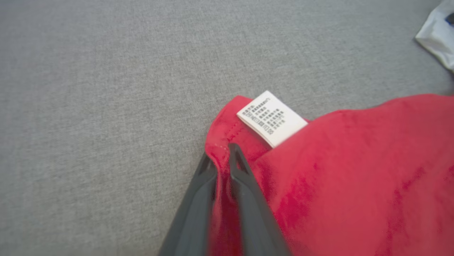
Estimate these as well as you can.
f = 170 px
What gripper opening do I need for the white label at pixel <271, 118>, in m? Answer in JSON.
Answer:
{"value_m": 0.031}
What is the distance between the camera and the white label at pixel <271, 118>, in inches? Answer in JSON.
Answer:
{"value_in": 4.1}
